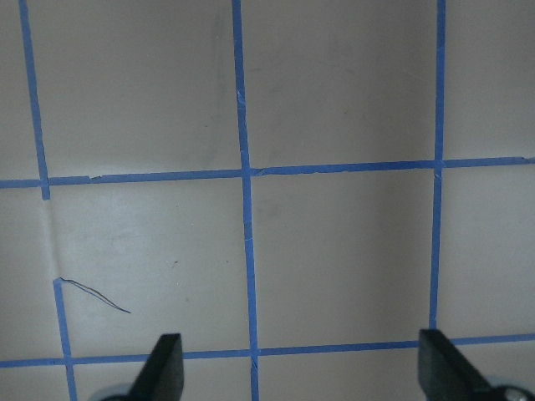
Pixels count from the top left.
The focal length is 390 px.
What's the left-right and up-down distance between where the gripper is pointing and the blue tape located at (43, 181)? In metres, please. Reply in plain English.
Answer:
The planar move that aligns the end effector with the blue tape located at (43, 181) is 0.290 metres left and 0.049 metres up.
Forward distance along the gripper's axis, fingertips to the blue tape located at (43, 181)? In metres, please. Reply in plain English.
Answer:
In the gripper's forward direction, the gap from the tips to the blue tape located at (43, 181) measures 0.316 metres.
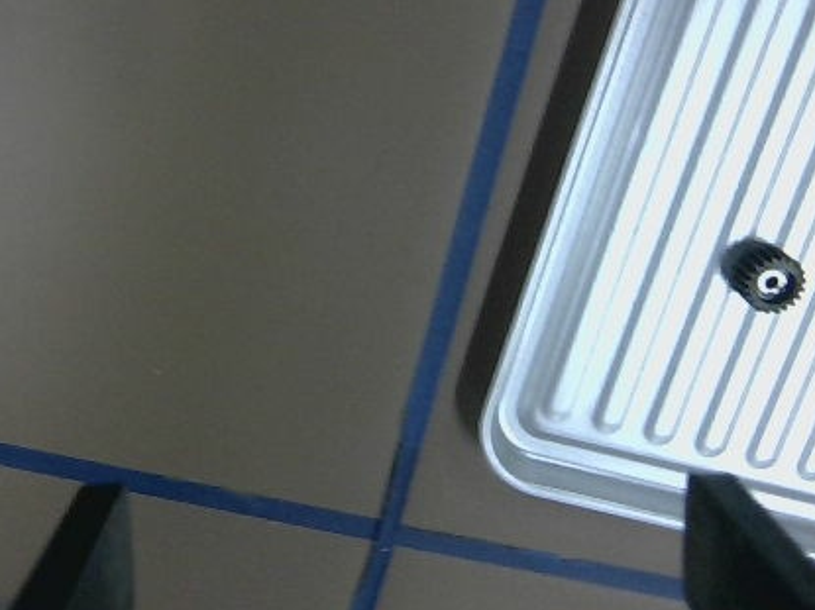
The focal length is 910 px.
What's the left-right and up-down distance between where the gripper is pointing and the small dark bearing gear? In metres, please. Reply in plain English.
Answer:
The planar move that aligns the end effector with the small dark bearing gear is 0.132 metres right and 0.009 metres up.
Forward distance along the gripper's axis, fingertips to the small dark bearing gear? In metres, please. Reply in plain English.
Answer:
In the gripper's forward direction, the gap from the tips to the small dark bearing gear measures 0.154 metres.
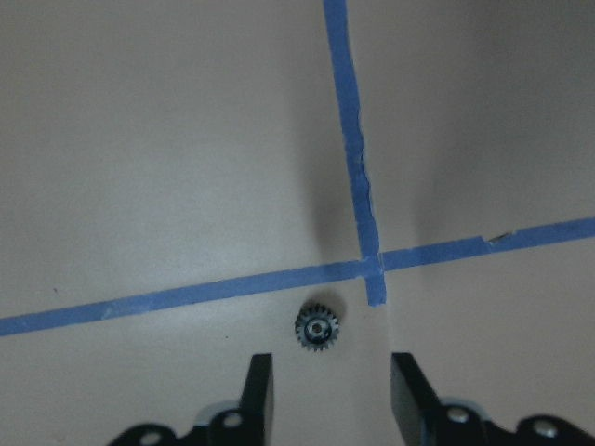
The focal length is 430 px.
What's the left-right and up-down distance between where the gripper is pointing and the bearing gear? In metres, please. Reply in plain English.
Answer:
The planar move that aligns the end effector with the bearing gear is 0.003 metres left and 0.001 metres up.
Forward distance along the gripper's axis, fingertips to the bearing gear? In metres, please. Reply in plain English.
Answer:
In the gripper's forward direction, the gap from the tips to the bearing gear measures 0.061 metres.
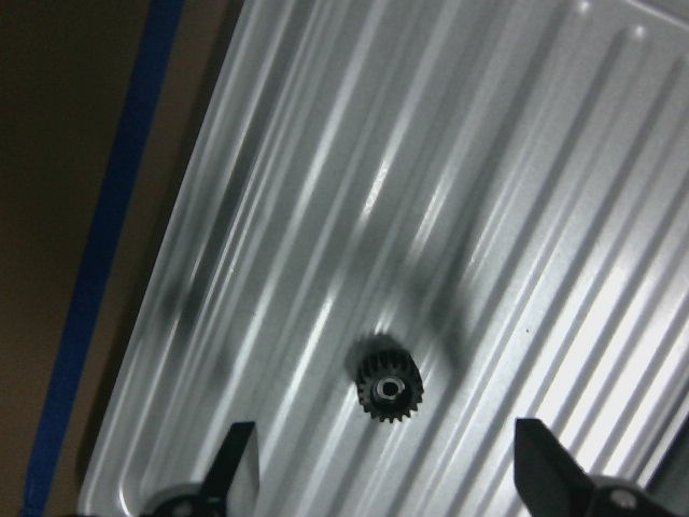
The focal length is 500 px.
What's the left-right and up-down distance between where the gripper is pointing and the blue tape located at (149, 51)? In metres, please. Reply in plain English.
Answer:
The planar move that aligns the end effector with the blue tape is 0.073 metres left and 0.122 metres up.
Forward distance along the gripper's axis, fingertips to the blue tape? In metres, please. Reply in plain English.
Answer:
In the gripper's forward direction, the gap from the tips to the blue tape measures 0.005 metres.
